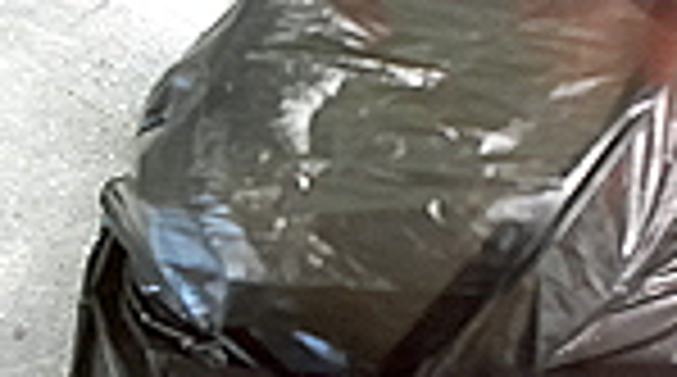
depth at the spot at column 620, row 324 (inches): 5
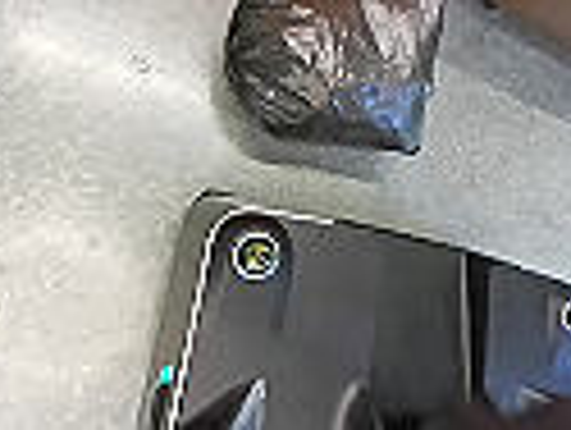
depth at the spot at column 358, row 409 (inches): 19
